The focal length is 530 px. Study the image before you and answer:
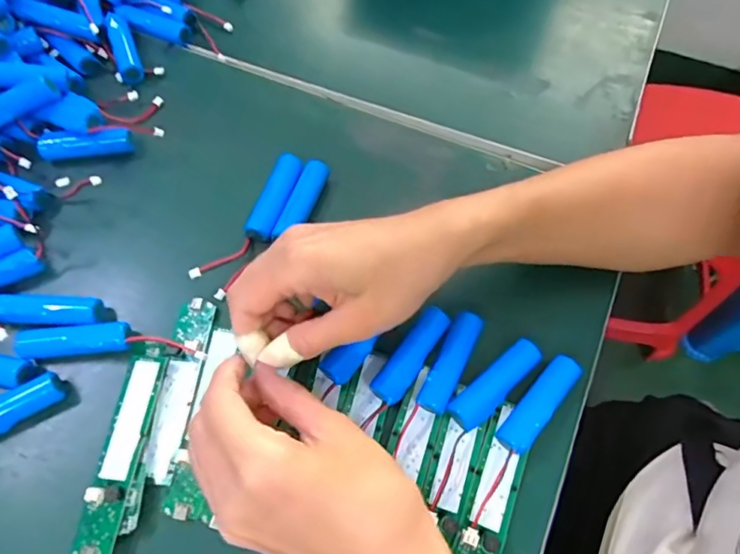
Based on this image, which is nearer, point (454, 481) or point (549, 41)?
point (454, 481)

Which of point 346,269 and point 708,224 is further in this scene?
point 708,224

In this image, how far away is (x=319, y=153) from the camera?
16.03 inches

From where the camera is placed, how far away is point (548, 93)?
1.439ft

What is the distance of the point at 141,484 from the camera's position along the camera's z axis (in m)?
0.311

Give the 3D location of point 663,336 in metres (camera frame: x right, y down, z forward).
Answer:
(0.570, 0.116, 1.035)

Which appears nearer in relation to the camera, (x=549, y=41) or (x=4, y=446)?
(x=4, y=446)

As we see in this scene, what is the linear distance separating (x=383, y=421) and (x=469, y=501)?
6.7 cm

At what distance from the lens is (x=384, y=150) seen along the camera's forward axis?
41.1 cm

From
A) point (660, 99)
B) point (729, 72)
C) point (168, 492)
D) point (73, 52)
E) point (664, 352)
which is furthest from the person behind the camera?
point (729, 72)

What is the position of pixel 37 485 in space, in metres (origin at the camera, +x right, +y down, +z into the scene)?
(-0.200, 0.125, 0.319)

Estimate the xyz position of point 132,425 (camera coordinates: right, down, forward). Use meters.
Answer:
(-0.144, 0.090, 0.322)

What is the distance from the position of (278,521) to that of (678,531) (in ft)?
0.930

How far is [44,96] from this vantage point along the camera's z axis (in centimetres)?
38.7

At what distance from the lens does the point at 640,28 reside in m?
0.470

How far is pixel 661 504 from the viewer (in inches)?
14.54

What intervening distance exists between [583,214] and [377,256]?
0.409 ft

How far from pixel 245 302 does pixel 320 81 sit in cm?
24.8

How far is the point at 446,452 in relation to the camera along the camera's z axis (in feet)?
1.051

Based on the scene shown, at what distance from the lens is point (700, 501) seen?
366 millimetres

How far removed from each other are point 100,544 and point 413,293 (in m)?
0.221

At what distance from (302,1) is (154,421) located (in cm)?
39.3

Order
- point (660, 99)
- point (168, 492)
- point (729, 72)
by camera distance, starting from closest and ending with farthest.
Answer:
point (168, 492) → point (660, 99) → point (729, 72)
